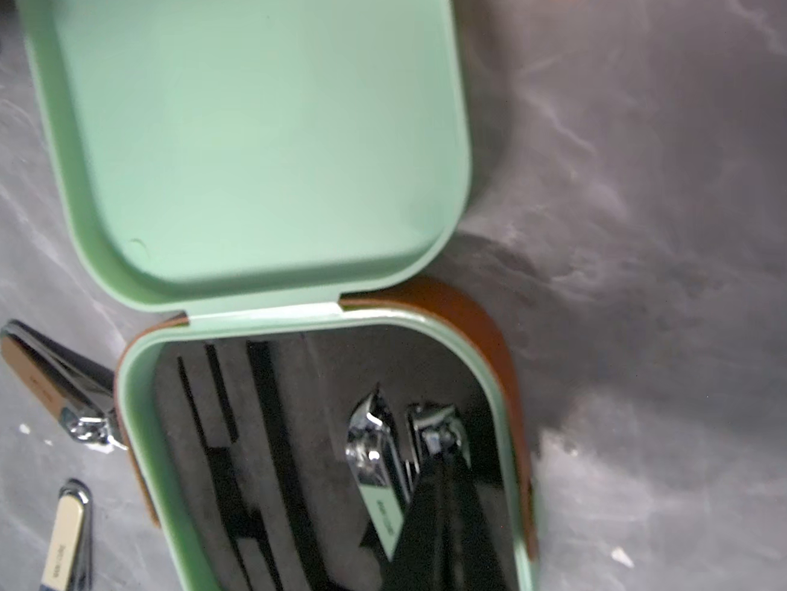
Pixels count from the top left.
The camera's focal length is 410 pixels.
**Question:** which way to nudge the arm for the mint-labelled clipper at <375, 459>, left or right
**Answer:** left

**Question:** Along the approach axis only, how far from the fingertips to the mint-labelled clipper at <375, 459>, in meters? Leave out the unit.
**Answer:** 0.008

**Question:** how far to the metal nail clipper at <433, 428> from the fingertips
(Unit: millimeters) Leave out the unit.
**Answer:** 12

